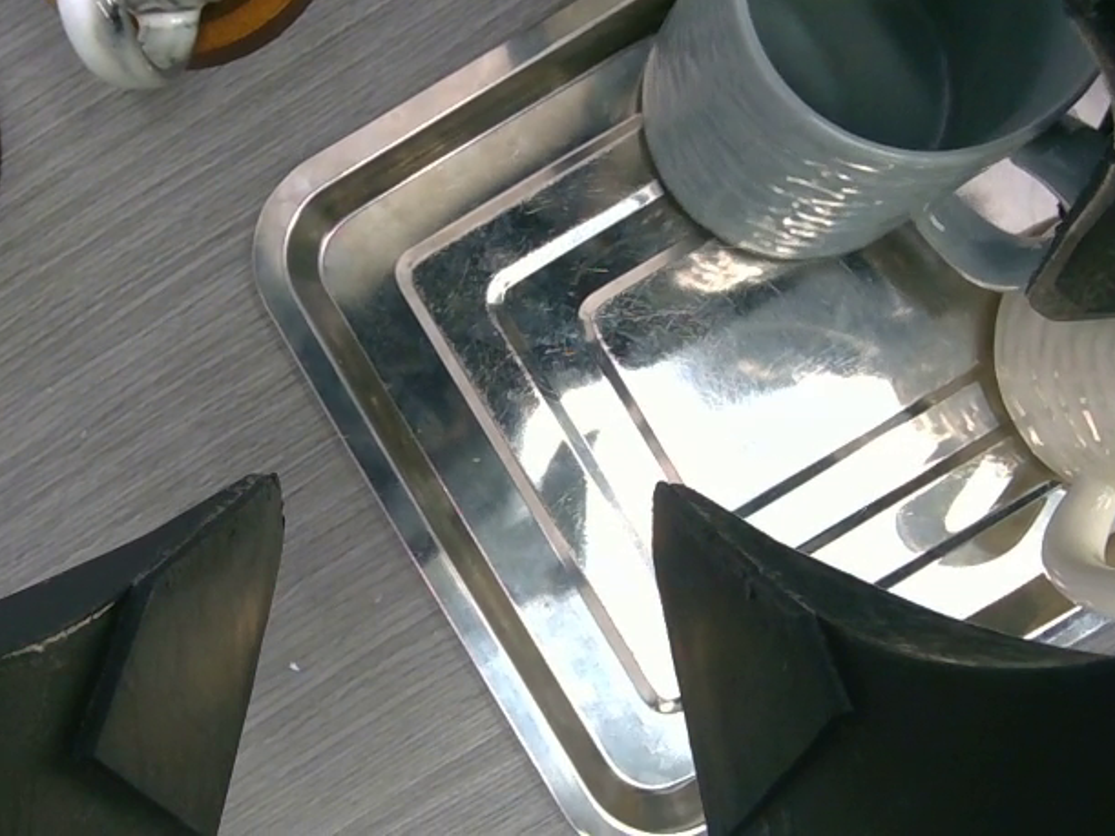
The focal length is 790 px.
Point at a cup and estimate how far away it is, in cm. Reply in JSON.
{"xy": [856, 77], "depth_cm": 26.0}
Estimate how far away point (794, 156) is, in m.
0.199
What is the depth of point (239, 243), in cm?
26.7
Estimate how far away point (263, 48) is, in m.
0.268
